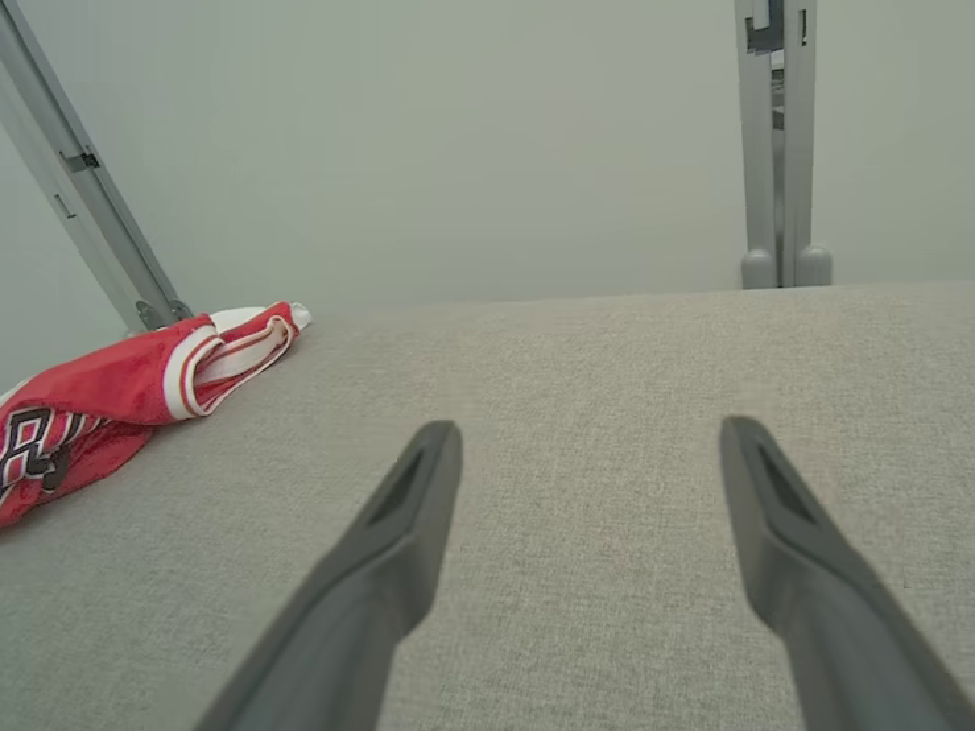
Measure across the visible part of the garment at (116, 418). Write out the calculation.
Real span ~ 7.2 cm
Edges: (85, 356), (134, 454)
Span in pixels = sqrt((134 - 85)**2 + (454 - 356)**2) = 110 px
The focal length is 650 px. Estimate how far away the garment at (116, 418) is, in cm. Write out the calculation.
Distance = focal length * real span / span in pixels = 650 * 7.2 / 110 = 42.5 cm
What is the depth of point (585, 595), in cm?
27.0
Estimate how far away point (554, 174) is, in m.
0.83
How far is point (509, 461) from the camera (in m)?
0.35
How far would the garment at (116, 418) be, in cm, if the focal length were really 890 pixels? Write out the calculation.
Distance = focal length * real span / span in pixels = 890 * 7.2 / 110 = 58.3 cm
